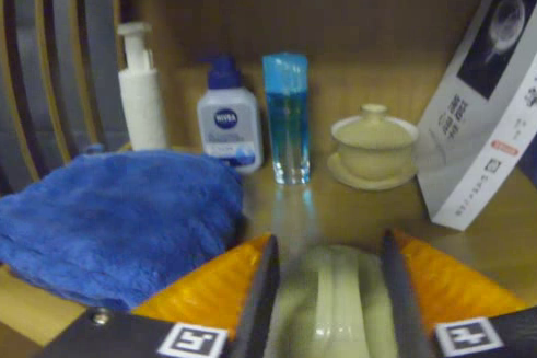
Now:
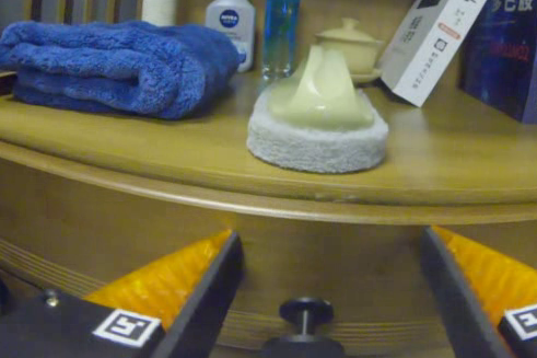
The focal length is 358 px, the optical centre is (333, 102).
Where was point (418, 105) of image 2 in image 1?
[461, 230]
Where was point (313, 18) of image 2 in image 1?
[328, 93]
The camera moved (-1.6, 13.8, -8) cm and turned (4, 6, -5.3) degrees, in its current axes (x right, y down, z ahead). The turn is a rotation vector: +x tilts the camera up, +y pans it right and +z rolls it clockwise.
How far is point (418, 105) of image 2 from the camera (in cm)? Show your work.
In image 1: (461, 230)
Lens distortion: too large to triangulate
Estimated depth ~ 33.3 cm
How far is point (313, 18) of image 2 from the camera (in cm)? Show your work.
In image 1: (328, 93)
Lens distortion: too large to triangulate
Estimated depth ~ 47.7 cm
